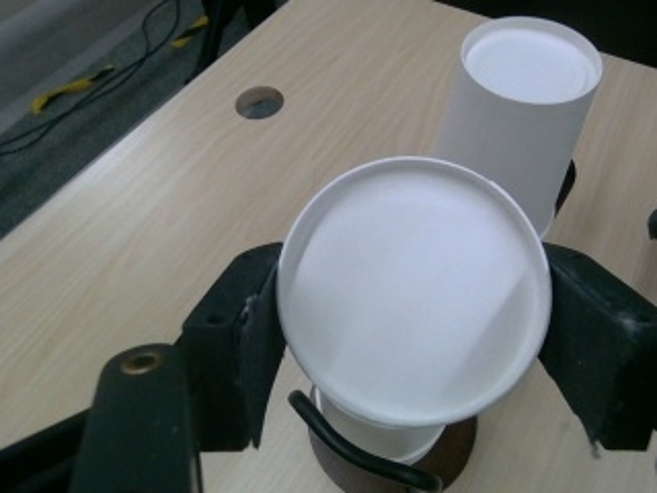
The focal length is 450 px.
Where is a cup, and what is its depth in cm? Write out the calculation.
Location: (524, 87)
Endpoints: (449, 95), (578, 139)
Span in pixels = √((578 − 449)² + (139 − 95)²) = 136 px
True span ≈ 5.4 cm
Depth = focal length × true span ÷ span in pixels = 450 × 5.4 ÷ 136 = 17.9 cm
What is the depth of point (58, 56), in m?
1.458
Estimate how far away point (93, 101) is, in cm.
140.8
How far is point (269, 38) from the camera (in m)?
0.504
